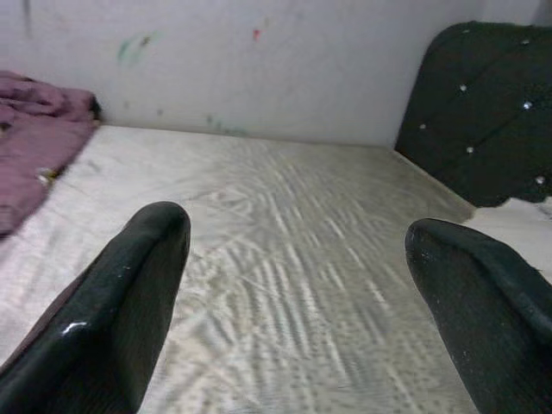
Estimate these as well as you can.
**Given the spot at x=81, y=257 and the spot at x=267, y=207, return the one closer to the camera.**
The spot at x=81, y=257

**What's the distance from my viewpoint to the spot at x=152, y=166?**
About 105.8 centimeters

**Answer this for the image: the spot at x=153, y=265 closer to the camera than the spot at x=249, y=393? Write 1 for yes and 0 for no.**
1

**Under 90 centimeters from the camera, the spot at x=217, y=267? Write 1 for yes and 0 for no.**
1

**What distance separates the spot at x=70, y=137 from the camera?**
About 107.2 centimeters

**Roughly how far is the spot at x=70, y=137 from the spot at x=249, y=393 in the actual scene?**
About 96.4 centimeters

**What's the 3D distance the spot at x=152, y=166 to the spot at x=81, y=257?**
About 45.2 centimeters

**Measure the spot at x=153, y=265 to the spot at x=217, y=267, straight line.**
About 64.3 centimeters

